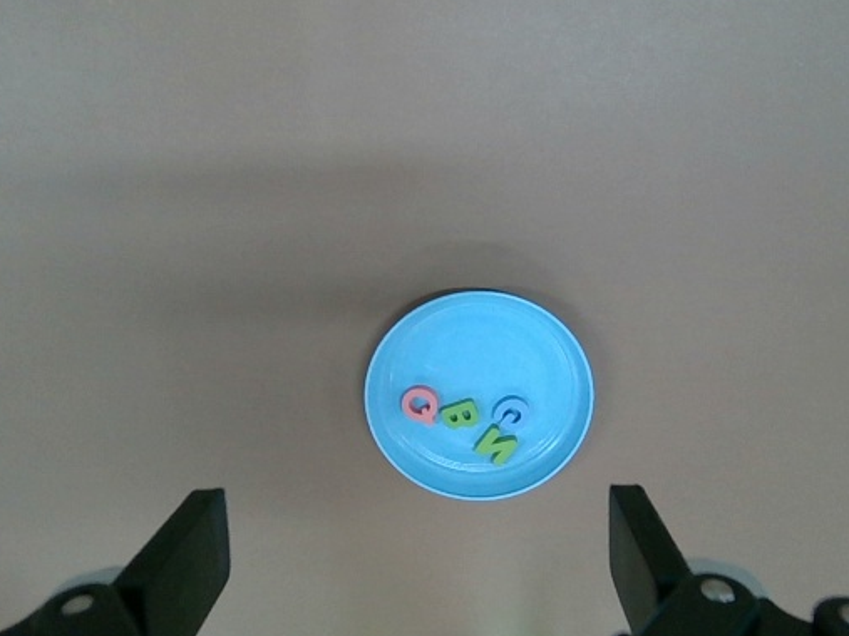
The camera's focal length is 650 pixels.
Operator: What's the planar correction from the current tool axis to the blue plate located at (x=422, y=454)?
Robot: 2.0 centimetres left, then 16.5 centimetres down
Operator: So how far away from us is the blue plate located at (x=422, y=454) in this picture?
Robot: around 59.2 centimetres
